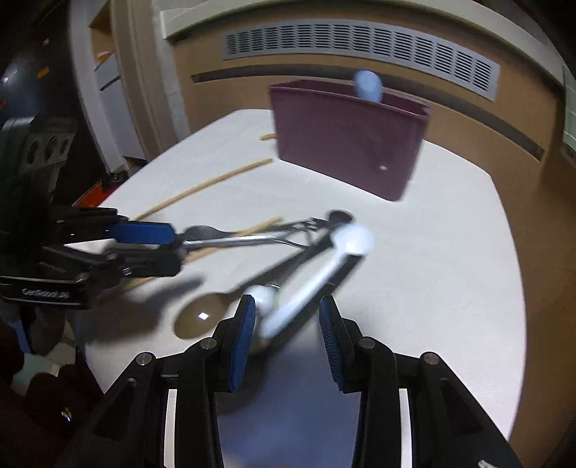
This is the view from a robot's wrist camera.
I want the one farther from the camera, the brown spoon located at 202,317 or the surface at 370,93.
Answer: the surface at 370,93
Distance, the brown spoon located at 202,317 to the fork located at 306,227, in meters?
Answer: 0.121 meters
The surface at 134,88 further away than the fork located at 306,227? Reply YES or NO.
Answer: YES
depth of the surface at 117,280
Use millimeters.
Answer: 106 millimeters
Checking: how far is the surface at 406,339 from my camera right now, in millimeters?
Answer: 131 millimeters
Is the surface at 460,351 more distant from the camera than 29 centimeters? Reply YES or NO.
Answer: NO
